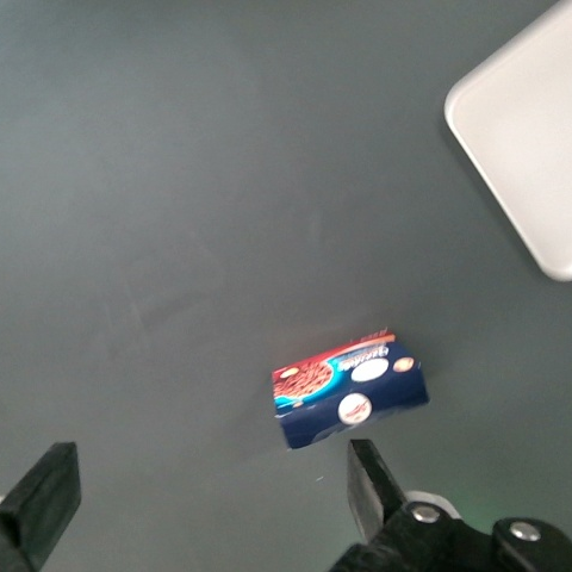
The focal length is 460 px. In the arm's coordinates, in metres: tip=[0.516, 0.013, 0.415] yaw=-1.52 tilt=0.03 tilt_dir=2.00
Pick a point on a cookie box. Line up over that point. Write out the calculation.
Cookie box: pixel (350, 389)
Spot straight below the gripper: (241, 275)
Offset right in the picture ≈ 0.114 m
Offset up in the picture ≈ -0.101 m
Picture right, in the arm's axes = (cos(yaw), sin(yaw)) = (cos(-1.52), sin(-1.52)) = (0.051, -0.999)
Picture up, in the arm's axes = (-sin(yaw), cos(yaw)) = (0.999, 0.051)
Move = offset right × picture right + offset up × picture up = 0.114 × (0.051, -0.999) + (-0.101) × (0.999, 0.051) = (-0.095, -0.119) m
Goal = tip + move = (0.516, 0.013) + (-0.095, -0.119) = (0.421, -0.106) m
Distance to move = √((-0.095)² + (-0.119)²) = 0.152 m
Lined up before moving (within 0.02 m)? 0.152 ≥ 0.02, so no
